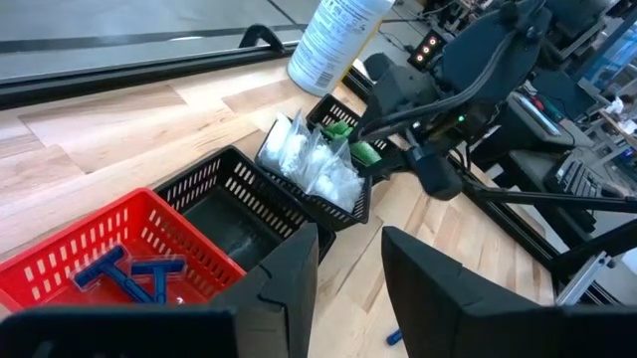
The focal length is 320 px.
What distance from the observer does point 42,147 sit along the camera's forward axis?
0.303 metres

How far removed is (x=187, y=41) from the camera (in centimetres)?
221.1

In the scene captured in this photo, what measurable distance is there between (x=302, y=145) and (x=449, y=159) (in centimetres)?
47.6

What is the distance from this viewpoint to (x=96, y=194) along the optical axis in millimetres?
303

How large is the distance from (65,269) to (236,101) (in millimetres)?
332

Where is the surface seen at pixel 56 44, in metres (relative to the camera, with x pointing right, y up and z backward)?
(-1.353, 0.703, -1.625)

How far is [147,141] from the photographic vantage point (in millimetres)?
370

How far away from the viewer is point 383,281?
0.417 meters

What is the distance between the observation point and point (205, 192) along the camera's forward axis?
0.357 m

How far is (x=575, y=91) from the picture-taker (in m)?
1.054

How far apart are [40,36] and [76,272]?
2.003 metres

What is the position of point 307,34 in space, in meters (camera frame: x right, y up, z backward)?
(-0.027, 0.276, -0.600)

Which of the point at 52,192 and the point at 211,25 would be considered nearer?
the point at 52,192

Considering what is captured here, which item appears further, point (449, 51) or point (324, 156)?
point (324, 156)

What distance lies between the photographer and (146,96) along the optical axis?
411 mm

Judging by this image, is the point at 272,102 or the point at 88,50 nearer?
the point at 272,102

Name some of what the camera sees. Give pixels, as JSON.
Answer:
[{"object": "black mesh basket", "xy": [314, 163]}]

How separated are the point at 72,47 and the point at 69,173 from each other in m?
1.863
